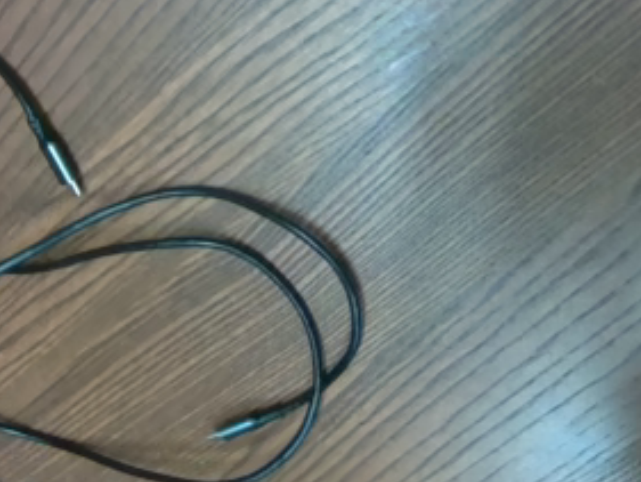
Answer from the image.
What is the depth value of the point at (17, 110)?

368 mm.

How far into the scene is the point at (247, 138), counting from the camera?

347 mm.

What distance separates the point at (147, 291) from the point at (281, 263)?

73 mm.

